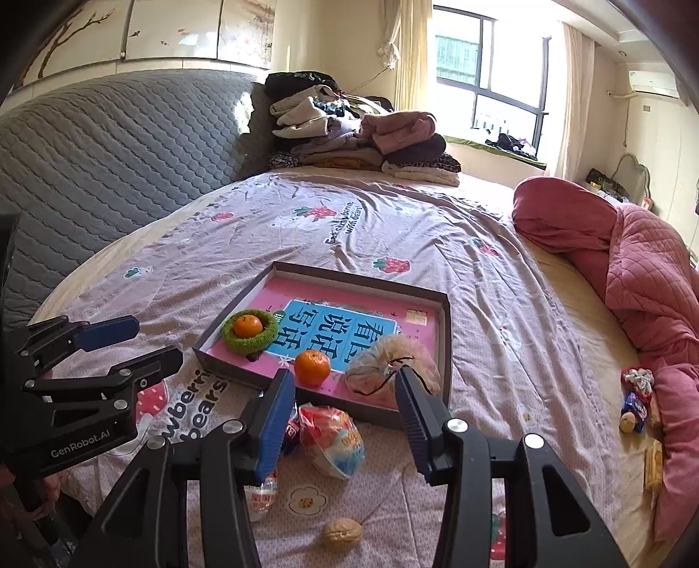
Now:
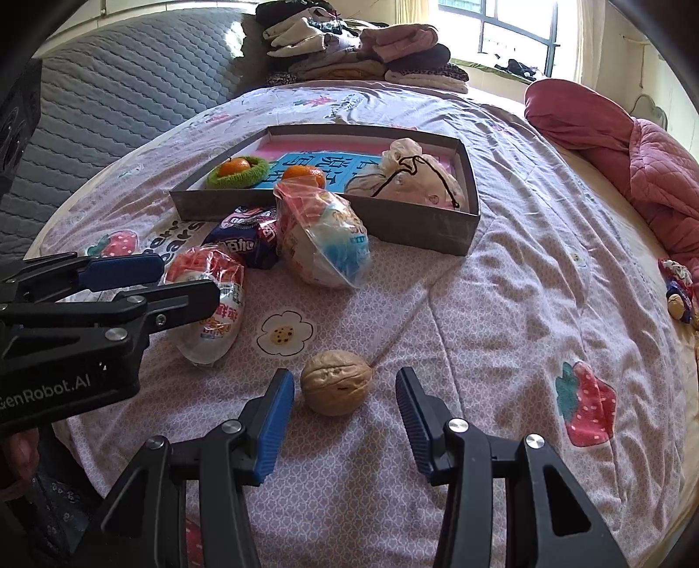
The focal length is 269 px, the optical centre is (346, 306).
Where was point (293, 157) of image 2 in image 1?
[298, 309]
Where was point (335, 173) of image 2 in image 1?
[336, 342]
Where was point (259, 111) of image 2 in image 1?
[263, 218]
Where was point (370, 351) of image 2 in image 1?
[362, 514]
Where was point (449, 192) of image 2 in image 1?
[427, 389]
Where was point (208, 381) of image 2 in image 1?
[257, 527]
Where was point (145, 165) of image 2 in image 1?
[154, 268]
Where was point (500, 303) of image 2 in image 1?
hidden
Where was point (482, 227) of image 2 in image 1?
[451, 405]
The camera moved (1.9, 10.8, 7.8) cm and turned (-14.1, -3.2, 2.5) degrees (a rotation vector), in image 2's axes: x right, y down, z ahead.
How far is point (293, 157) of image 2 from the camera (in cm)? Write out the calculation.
In image 1: (298, 309)
Lens distortion: too large to triangulate
Depth ≈ 31.6 cm
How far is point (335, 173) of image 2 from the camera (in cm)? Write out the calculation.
In image 1: (336, 342)
Lens distortion: too large to triangulate
Depth ≈ 27.2 cm
